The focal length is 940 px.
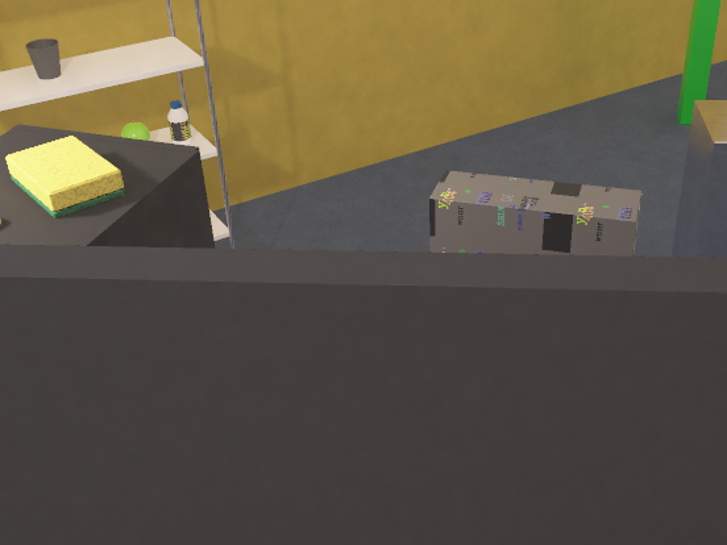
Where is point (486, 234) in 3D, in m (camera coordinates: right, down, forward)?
(0.111, -0.034, 0.850)

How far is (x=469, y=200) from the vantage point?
0.840m

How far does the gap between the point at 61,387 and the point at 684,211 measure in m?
2.495

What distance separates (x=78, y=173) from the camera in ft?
2.861

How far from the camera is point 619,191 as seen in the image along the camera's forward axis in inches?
33.12

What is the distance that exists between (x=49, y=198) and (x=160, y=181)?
10.8 cm

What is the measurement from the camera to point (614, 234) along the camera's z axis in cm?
80.9

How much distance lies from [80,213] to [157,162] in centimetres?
11.3

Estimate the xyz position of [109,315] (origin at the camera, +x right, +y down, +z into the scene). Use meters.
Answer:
(-0.082, 0.014, 0.310)

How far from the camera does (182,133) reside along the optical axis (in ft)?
8.572

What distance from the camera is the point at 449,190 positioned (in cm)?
85.9

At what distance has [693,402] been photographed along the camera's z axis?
30.1 cm

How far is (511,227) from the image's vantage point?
837 mm

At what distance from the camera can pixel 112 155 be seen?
96.2cm

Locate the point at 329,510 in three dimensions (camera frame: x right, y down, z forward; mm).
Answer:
(-12, 88, 348)
